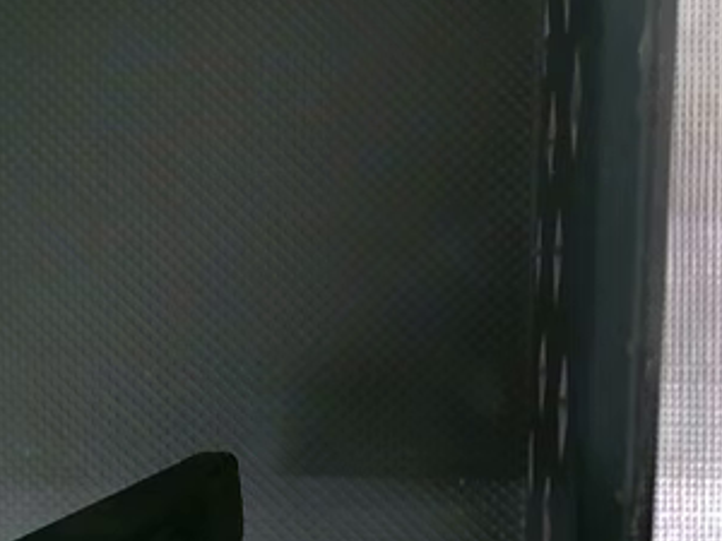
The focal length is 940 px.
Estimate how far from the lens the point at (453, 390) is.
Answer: roughly 115 millimeters
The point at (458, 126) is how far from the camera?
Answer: roughly 114 millimeters
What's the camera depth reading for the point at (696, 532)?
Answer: roughly 111 millimeters
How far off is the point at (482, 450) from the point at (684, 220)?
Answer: roughly 38 millimeters
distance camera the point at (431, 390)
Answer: roughly 115 millimeters
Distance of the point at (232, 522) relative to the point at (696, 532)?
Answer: roughly 56 millimeters
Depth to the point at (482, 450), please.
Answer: roughly 114 millimeters
